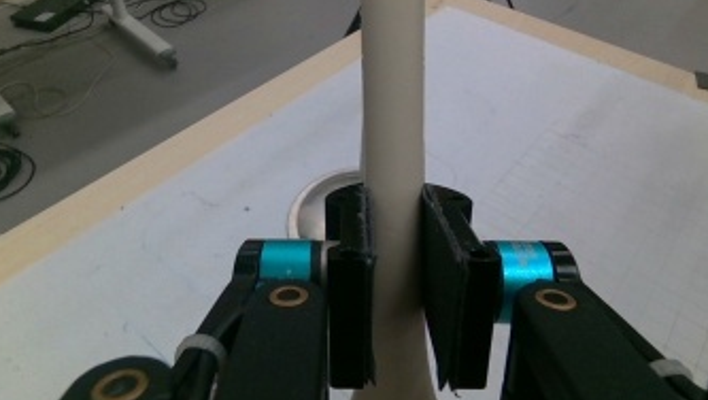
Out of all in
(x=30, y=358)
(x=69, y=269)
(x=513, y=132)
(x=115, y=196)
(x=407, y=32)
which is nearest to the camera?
(x=407, y=32)

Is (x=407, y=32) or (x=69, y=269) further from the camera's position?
(x=69, y=269)

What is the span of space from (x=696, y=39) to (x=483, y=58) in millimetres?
2047

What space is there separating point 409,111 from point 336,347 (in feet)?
0.15

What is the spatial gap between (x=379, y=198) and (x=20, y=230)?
464 millimetres

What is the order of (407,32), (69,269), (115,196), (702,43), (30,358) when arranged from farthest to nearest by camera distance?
(702,43), (115,196), (69,269), (30,358), (407,32)

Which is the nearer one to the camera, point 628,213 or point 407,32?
point 407,32

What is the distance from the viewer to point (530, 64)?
0.66m

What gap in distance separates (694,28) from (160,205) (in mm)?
2609

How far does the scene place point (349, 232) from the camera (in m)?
0.08

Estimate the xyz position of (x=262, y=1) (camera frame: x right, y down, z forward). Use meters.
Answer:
(-0.429, -0.933, 2.147)

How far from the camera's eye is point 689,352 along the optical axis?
369 millimetres

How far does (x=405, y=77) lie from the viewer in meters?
0.09

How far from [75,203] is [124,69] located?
1.50 meters

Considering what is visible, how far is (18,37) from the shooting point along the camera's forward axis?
185.3cm

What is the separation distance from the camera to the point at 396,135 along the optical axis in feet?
0.28

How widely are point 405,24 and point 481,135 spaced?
1.573 feet

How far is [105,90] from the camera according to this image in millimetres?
1634

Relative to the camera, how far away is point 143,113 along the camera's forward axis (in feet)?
5.12

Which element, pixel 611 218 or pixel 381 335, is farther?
pixel 611 218

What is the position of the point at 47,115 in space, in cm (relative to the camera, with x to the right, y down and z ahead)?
(-103.6, -28.5, 153.1)

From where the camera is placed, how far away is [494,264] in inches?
2.79

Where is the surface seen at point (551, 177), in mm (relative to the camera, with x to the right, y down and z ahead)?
(213, -24, 499)
